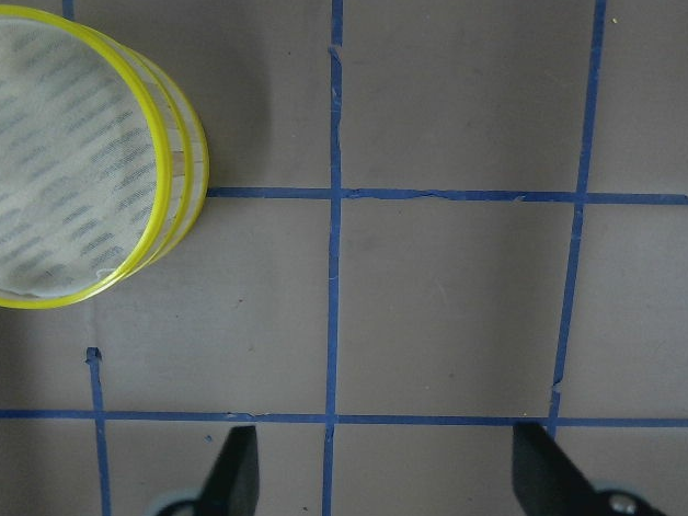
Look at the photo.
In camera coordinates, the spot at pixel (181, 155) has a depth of 397 mm.
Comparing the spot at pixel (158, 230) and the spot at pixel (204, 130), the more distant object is the spot at pixel (204, 130).
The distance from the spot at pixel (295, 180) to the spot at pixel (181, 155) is 123 mm.
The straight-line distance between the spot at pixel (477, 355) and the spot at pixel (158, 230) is 337 mm.
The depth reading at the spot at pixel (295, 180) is 491 mm.
